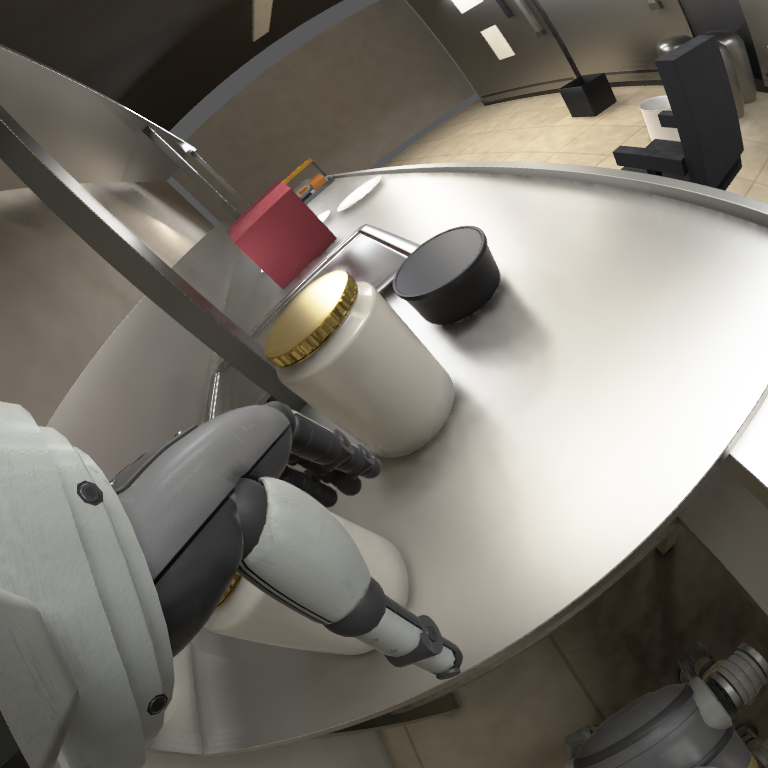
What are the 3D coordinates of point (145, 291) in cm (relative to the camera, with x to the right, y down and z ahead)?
(-40.5, -15.7, 52.2)

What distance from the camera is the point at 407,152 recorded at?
19.607ft

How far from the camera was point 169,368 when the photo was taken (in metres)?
1.160

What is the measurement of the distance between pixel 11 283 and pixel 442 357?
173.3cm

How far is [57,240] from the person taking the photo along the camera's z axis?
4.532ft

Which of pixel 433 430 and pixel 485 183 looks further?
pixel 485 183

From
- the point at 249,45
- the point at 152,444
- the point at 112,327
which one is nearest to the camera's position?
the point at 152,444

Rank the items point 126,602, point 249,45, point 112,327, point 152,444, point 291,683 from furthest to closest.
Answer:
point 249,45, point 112,327, point 152,444, point 291,683, point 126,602

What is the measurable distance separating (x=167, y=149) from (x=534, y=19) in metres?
4.517

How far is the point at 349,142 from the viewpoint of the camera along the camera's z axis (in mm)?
6640

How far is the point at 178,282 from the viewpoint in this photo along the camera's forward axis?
55.7 centimetres

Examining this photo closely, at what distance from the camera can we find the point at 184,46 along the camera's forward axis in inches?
93.41

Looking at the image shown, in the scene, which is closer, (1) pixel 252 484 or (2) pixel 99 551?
(2) pixel 99 551

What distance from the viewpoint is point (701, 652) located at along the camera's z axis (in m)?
0.452

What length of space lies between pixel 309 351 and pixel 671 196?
619 mm

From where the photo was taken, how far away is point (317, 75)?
5639 millimetres

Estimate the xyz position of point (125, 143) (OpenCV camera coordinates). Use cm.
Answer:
(-163.6, -152.2, 157.1)

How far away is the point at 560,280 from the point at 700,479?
35.5 centimetres

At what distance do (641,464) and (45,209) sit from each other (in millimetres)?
2805

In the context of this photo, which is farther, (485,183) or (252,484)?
(485,183)

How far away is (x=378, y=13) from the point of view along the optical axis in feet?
16.735

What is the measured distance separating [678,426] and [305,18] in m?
7.366

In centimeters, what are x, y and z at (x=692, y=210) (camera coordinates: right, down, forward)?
(48.2, -27.1, 38.7)
